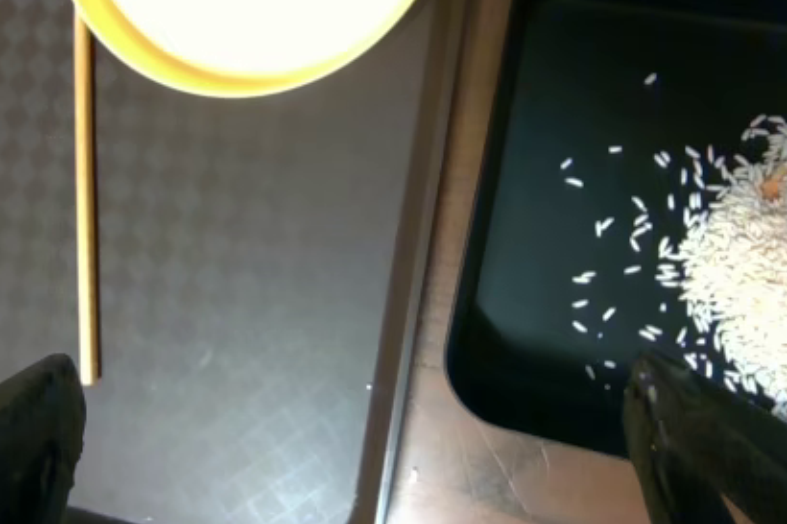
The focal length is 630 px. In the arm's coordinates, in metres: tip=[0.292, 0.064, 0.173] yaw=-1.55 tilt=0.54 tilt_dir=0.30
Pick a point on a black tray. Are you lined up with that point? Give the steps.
Black tray: at (751, 29)
Going straight down, the gripper lands at: (412, 294)
Error right in the image ≈ 0.141 m
Error up in the image ≈ 0.112 m
Image right, in the arm's axes = (cos(yaw), sin(yaw)) = (cos(-1.55), sin(-1.55)) = (0.021, -1.000)
Image up, in the arm's axes = (-sin(yaw), cos(yaw)) = (1.000, 0.021)
Move = error right * image right + error up * image up = 0.141 * (0.021, -1.000) + 0.112 * (1.000, 0.021) = (0.115, -0.139) m
Goal = tip + move = (0.292, 0.064) + (0.115, -0.139) = (0.407, -0.075) m
Length of the move = sqrt(0.115^2 + (-0.139)^2) = 0.180 m
Lined up (within 0.02 m)? 0.180 >= 0.02, so no
